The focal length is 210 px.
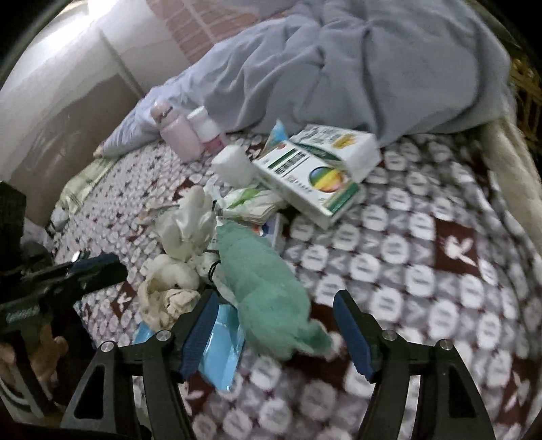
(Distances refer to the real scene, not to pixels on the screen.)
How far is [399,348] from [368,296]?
88 millimetres

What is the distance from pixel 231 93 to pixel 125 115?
1726 mm

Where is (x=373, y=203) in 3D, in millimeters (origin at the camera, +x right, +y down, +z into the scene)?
(102, -36, 191)

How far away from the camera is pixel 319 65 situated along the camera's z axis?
191mm

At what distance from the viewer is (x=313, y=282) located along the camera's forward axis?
0.577ft

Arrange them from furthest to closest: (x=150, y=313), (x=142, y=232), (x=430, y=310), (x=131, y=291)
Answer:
(x=142, y=232) → (x=131, y=291) → (x=150, y=313) → (x=430, y=310)

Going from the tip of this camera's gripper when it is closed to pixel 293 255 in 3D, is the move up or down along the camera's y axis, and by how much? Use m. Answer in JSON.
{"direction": "up", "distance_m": 0.021}

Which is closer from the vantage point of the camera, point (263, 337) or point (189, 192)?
point (263, 337)

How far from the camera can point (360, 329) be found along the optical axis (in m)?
0.08

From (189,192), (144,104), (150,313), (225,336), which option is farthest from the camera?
(144,104)

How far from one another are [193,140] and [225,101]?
0.12 metres

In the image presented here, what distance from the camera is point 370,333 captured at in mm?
72

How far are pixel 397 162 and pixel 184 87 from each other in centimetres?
55.7

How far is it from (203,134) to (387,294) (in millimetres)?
394

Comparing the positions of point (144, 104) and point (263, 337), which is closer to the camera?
point (263, 337)

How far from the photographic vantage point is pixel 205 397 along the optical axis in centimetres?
13.8

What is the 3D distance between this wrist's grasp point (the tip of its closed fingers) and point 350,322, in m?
0.06

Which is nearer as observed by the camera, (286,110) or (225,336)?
(225,336)

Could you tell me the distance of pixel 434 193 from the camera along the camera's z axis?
16.3cm

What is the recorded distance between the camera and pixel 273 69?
0.702ft

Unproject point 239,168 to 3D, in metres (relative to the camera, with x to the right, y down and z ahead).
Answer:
(-0.045, -0.096, 0.266)

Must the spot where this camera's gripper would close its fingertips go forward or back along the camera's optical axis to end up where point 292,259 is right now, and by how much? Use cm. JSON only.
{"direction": "forward", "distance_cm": 7.1}

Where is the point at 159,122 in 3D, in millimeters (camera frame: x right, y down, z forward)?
(-240, -250, 343)

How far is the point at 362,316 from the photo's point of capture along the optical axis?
0.277ft

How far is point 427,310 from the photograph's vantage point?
0.12 m

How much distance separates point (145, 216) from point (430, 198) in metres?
0.34

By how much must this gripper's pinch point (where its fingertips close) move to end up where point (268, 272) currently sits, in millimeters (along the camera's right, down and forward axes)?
(-4, -15, 5)
